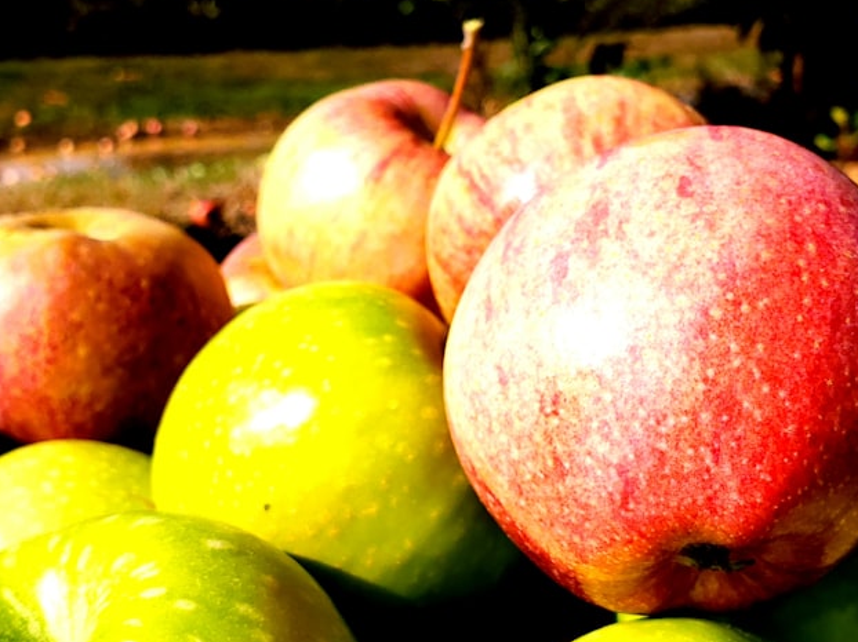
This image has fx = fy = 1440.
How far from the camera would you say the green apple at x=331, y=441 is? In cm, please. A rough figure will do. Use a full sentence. The distance from the camera to the green apple at x=331, y=441 is 26 cm.
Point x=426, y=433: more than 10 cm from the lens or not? yes
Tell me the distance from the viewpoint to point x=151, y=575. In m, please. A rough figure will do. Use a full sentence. The z-distance from the camera to point x=151, y=575 is 0.23 m.
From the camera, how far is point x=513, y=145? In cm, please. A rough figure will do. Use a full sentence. Point x=513, y=145 sits 30 cm from the camera.
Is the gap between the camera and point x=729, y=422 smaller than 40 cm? yes
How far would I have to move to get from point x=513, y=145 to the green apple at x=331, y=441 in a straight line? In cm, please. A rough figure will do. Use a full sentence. The direct distance between point x=513, y=145 and the green apple at x=331, y=441 works out to 8 cm.
